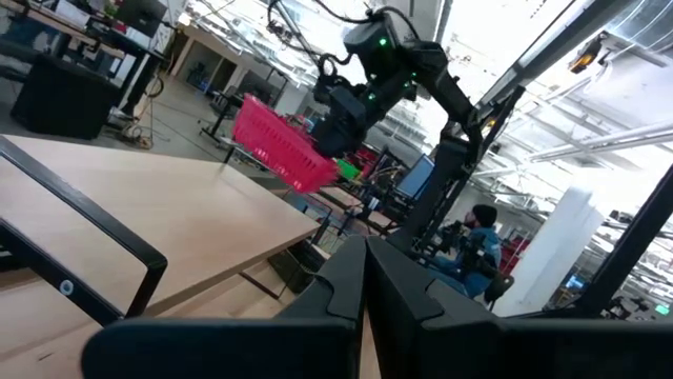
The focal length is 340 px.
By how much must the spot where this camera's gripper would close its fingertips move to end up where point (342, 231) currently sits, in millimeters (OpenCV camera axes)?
(8, 189, 1743)

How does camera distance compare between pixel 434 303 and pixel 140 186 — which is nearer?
pixel 434 303

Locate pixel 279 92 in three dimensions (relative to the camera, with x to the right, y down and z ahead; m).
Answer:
(-0.709, -1.192, 4.045)

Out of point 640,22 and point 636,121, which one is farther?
point 636,121

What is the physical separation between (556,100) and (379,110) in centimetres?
339.3

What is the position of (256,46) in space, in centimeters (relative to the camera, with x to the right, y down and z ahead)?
(-97.5, -171.4, 399.5)

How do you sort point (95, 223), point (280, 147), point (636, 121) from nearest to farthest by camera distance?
point (95, 223)
point (280, 147)
point (636, 121)

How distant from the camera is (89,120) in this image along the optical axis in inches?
107.78

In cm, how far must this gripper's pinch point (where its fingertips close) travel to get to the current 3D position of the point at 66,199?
14.9

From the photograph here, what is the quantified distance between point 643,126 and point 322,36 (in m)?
3.251

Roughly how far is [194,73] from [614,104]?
4290 millimetres

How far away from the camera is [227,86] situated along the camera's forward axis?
408.4 cm

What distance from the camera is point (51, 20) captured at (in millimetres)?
1957

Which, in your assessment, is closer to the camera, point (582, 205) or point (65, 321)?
point (65, 321)

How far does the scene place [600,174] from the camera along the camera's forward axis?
139.38 inches

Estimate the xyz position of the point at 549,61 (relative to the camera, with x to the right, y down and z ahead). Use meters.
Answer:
(1.277, -0.794, 2.047)

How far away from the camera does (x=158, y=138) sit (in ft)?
11.579

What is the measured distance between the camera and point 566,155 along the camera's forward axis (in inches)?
140.71

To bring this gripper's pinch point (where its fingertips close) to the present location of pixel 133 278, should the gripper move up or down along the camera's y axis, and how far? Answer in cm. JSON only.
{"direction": "down", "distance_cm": 2.8}

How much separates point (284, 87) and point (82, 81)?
2023mm

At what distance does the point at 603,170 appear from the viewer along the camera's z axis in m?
3.548

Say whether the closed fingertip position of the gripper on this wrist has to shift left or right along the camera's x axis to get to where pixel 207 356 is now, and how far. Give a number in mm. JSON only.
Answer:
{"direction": "left", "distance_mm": 23}

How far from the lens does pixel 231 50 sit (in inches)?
158.37

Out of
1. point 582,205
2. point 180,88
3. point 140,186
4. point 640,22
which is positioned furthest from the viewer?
point 180,88

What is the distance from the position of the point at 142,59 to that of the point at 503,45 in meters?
3.285

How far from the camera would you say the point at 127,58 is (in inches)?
120.90

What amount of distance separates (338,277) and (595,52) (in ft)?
9.317
